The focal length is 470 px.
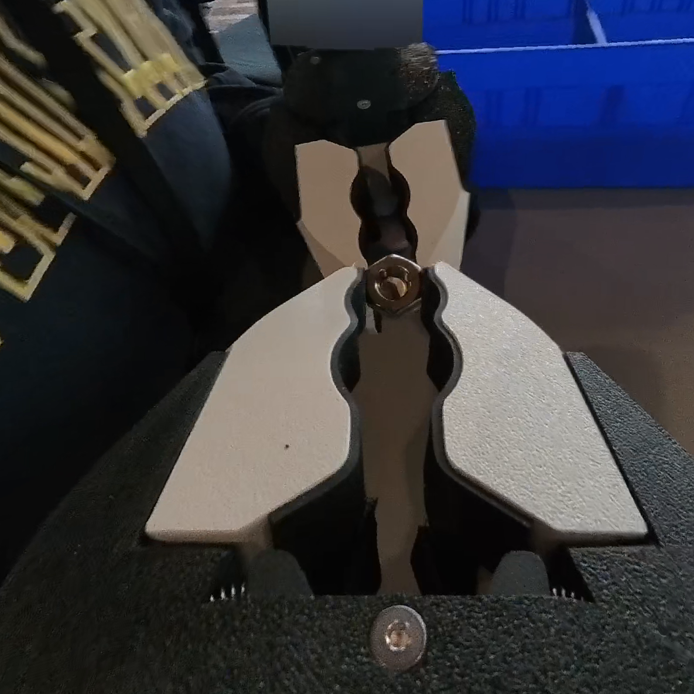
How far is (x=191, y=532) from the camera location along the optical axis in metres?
0.067

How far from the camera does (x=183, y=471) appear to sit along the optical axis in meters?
0.075

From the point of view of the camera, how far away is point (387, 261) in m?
0.137

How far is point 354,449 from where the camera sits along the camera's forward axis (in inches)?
2.94

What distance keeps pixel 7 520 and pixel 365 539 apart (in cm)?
12.7

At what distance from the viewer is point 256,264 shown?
0.325 metres

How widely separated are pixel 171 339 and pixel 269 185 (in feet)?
0.488

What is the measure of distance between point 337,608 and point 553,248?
28.2 centimetres

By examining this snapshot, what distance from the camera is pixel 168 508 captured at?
0.230ft

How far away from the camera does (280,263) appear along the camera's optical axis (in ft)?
1.056

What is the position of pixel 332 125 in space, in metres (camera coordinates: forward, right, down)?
(0.207, -0.006, -0.101)

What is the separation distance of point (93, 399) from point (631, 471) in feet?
0.641

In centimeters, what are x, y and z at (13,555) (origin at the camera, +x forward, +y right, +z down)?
(18.7, -11.5, 7.2)

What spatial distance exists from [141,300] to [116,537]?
17.2 centimetres

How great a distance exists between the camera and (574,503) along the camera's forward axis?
0.064 meters

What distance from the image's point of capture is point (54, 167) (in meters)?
0.196

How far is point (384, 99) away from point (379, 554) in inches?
7.66

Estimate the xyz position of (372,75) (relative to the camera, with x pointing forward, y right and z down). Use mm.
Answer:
(209, 12, -126)
